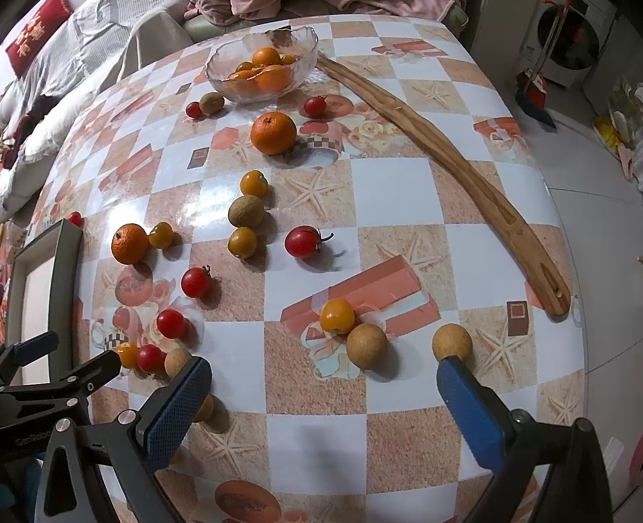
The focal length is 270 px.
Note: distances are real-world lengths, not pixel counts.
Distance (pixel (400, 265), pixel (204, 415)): 16.7 centimeters
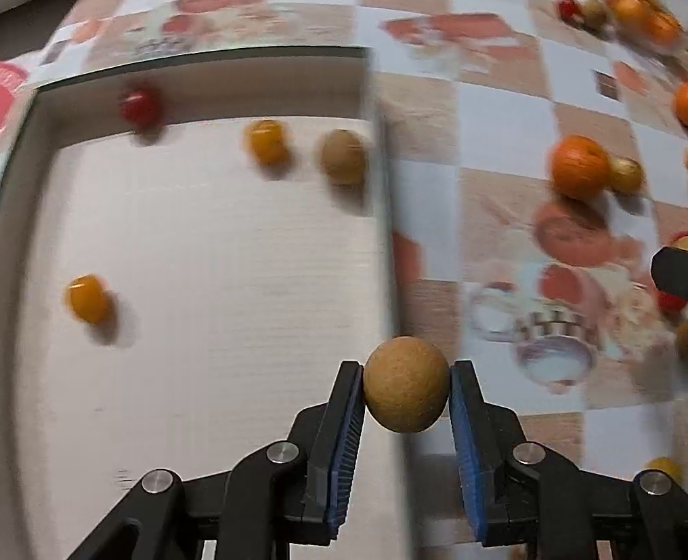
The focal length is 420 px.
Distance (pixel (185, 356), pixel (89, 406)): 5.9 centimeters
